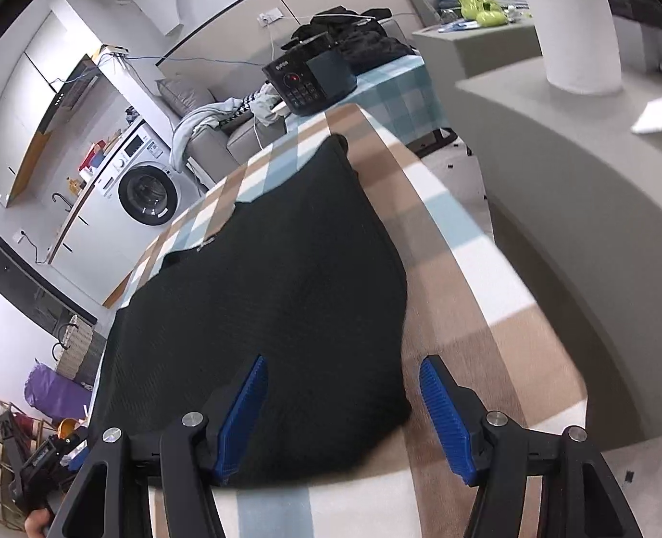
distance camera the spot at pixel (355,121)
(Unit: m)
0.472 m

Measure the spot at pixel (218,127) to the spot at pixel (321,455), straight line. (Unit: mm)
1954 mm

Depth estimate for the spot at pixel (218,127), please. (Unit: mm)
1650 mm

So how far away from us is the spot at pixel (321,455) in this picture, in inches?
6.0 in

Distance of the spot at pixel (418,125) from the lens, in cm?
103.7 cm

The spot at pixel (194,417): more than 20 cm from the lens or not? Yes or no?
No

